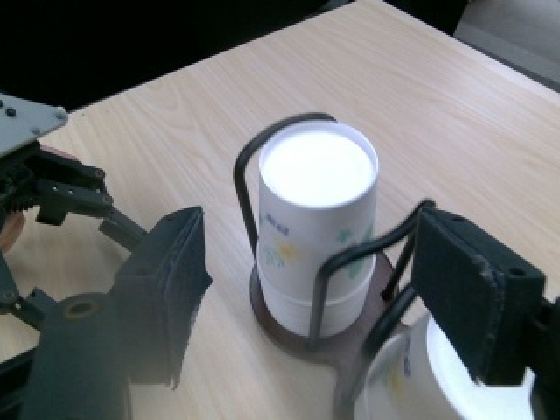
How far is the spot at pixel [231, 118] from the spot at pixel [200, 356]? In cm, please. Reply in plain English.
As the crow flies, the spot at pixel [231, 118] to the spot at pixel [200, 356] is 25.1 centimeters.
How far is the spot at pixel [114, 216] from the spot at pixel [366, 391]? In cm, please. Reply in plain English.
As the crow flies, the spot at pixel [114, 216] to the spot at pixel [366, 391] is 19.8 centimeters.
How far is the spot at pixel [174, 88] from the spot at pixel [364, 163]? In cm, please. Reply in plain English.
As the crow flies, the spot at pixel [174, 88] to the spot at pixel [364, 163] is 34.5 centimeters.
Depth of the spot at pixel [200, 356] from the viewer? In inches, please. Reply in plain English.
From the lens, the spot at pixel [200, 356] is about 10.3 inches away.
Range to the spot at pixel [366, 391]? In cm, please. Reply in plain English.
The spot at pixel [366, 391] appears at a camera distance of 18.5 centimeters.
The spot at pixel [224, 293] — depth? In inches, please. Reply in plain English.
The camera is separated from the spot at pixel [224, 293] by 11.4 inches.
